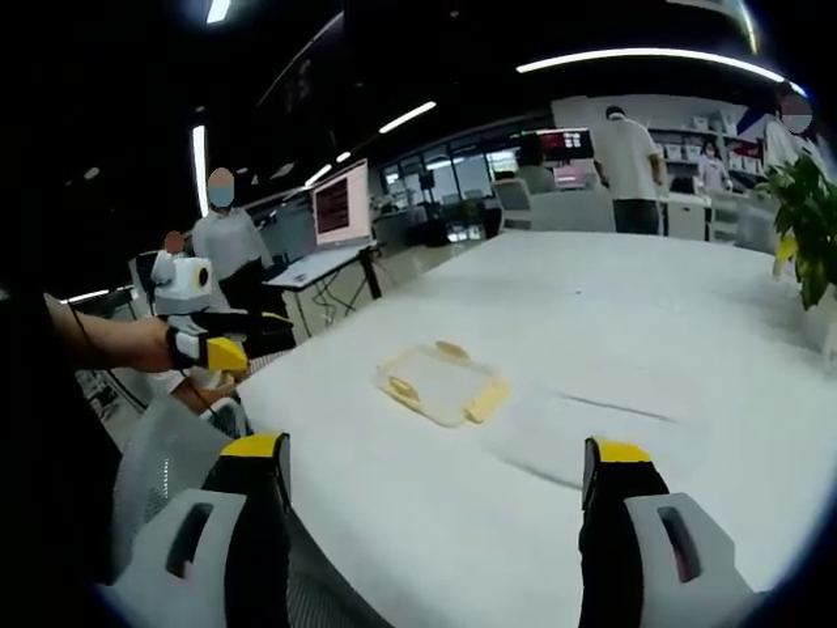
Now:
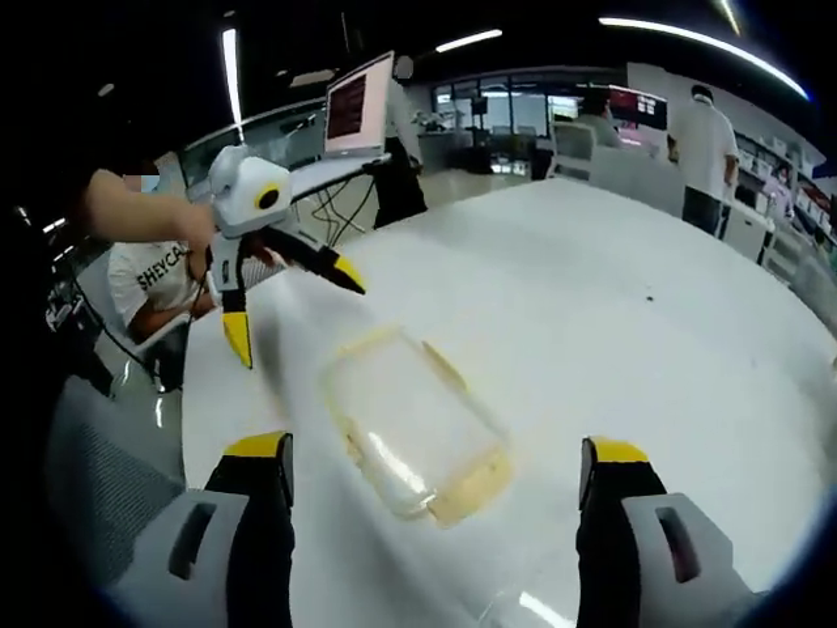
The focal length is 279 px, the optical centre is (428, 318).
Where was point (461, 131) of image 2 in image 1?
[414, 208]
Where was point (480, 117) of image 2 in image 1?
[429, 191]
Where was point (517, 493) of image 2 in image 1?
[514, 398]
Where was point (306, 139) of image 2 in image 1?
[272, 235]
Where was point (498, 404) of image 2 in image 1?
[489, 364]
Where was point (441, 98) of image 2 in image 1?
[390, 178]
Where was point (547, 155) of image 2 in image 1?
[496, 213]
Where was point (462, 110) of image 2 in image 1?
[412, 187]
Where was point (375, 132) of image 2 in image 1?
[363, 224]
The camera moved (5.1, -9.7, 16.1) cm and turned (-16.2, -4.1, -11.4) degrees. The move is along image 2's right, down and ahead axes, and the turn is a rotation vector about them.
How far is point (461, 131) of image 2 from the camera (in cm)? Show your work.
In image 1: (414, 208)
Lens distortion: too large to triangulate
Depth ~ 417.2 cm
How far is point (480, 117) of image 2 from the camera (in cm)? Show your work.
In image 1: (429, 191)
Lens distortion: too large to triangulate
Depth ~ 399.0 cm
